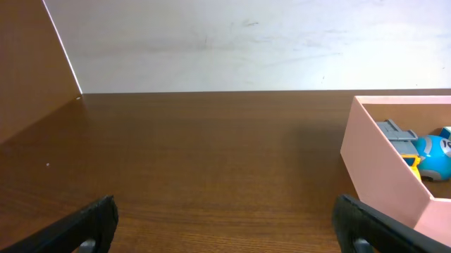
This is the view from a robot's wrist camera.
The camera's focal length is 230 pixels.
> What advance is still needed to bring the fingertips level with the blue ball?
about 7.0 in
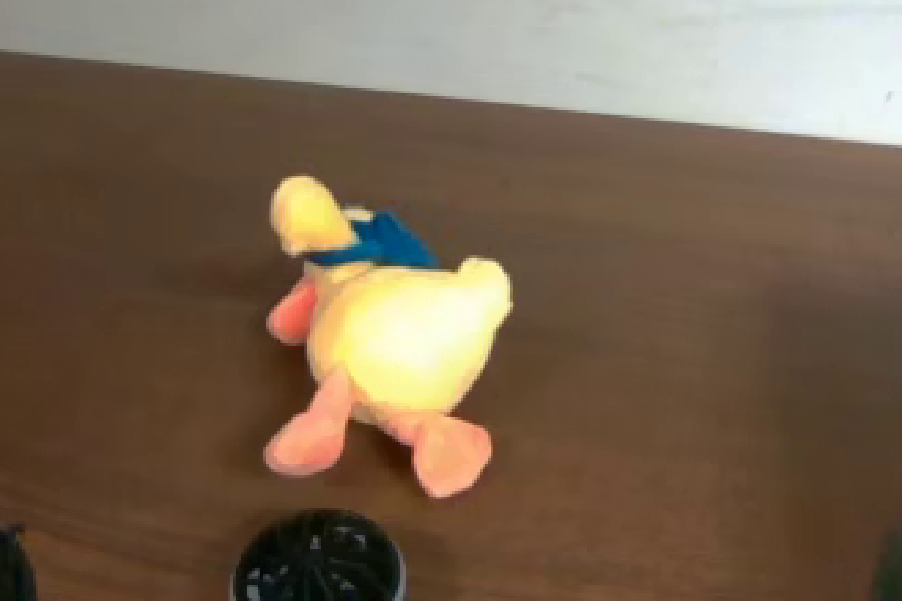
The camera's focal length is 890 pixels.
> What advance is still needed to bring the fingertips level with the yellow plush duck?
about 8.2 in
